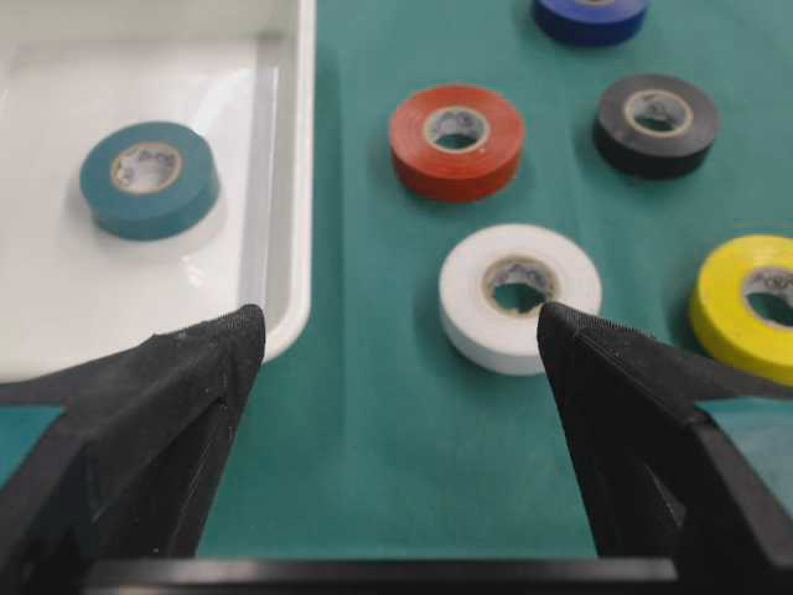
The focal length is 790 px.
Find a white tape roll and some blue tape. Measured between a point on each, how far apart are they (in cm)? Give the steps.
White tape roll: pixel (493, 335), depth ≈ 35.7 cm
Blue tape: pixel (571, 21), depth ≈ 48.6 cm
Difference in the image plane ≈ 19.8 cm
Depth difference = 48.6 - 35.7 = 12.9 cm
Straight-line distance = √(difference in the image plane² + depth difference²) = √(19.8² + 12.9²) = 23.6 cm
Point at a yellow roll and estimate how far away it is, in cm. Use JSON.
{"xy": [750, 265], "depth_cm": 37.6}
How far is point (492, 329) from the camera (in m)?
0.36
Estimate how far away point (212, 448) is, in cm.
13.8
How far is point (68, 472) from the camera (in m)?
0.09
